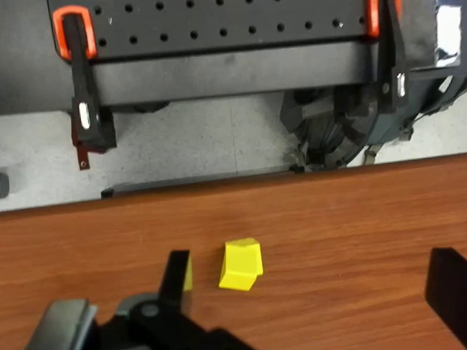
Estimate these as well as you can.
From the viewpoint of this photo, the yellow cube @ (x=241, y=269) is 401 mm away.
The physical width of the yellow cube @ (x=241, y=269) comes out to 39 mm.
